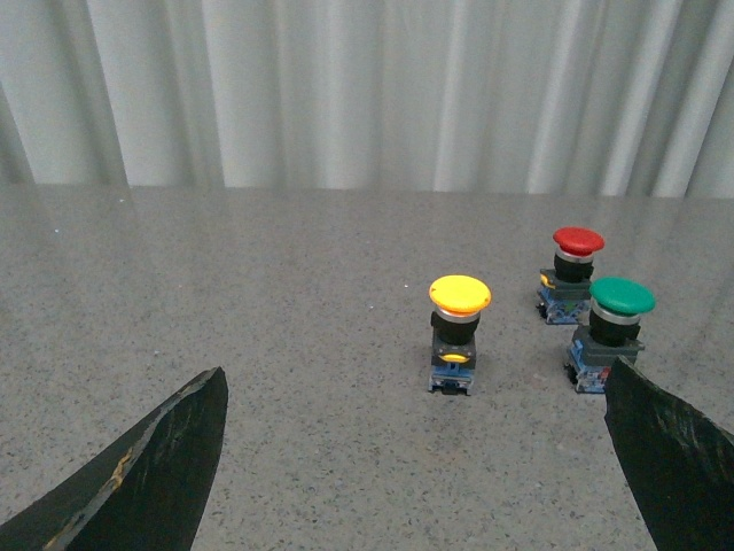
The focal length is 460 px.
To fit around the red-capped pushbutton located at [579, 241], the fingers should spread 4 centimeters.
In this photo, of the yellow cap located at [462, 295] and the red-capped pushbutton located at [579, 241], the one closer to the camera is the yellow cap.
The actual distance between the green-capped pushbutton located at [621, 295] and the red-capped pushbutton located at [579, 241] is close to 8 centimeters.
